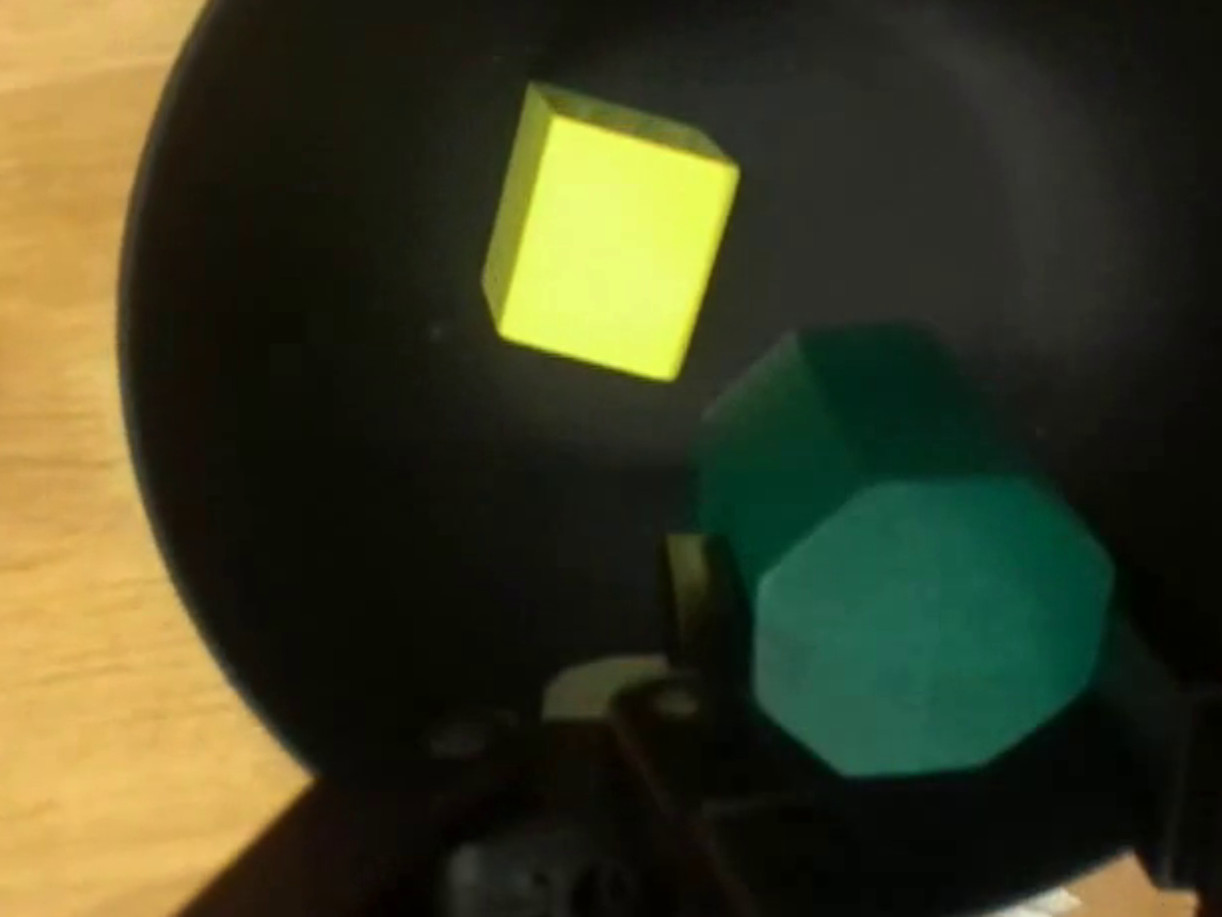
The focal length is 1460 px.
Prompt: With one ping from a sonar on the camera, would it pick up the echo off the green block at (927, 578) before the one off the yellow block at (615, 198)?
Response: Yes.

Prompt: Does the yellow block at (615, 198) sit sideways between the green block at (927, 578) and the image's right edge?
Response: No.

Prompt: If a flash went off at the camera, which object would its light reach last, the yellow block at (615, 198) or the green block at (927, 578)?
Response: The yellow block.

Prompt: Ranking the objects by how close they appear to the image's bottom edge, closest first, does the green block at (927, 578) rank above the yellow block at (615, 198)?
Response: Yes.

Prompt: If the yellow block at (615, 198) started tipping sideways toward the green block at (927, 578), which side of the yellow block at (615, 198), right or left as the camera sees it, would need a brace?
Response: Right.

